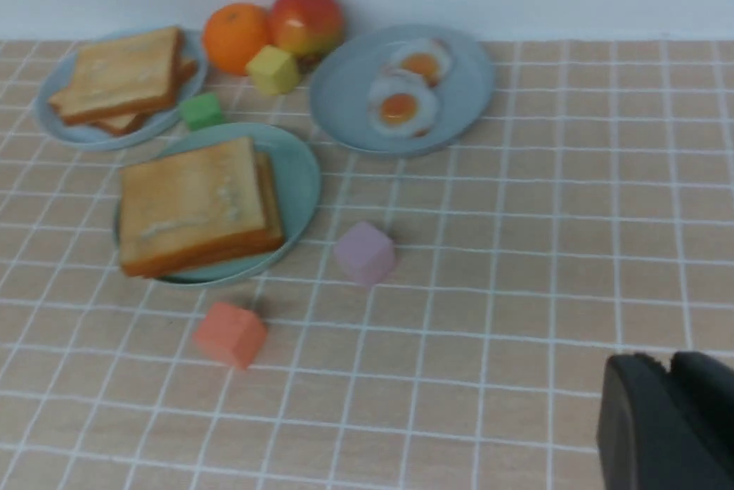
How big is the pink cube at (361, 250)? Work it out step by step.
Physical size ≈ 4.8 cm
Edges: (345, 233), (386, 275)
Size in pixels = √((386 − 345)² + (275 − 233)²) = 59 px
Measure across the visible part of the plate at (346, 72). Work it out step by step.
Physical size ≈ 18.4 cm
Edges: (310, 90), (493, 90)
Size in pixels = 493 − 310 = 183 px
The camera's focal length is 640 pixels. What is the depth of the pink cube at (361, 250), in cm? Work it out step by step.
Depth = focal length × physical size ÷ size in pixels = 640 × 4.8 ÷ 59 = 52.1 cm
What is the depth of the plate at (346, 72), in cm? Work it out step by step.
Depth = focal length × physical size ÷ size in pixels = 640 × 18.4 ÷ 183 = 64.3 cm
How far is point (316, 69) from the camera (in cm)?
65.7
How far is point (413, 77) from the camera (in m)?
0.634
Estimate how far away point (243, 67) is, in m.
0.674
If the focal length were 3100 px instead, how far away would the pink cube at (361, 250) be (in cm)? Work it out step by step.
Depth = focal length × physical size ÷ size in pixels = 3100 × 4.8 ÷ 59 = 252.2 cm
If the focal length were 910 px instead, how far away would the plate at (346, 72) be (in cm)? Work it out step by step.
Depth = focal length × physical size ÷ size in pixels = 910 × 18.4 ÷ 183 = 91.5 cm
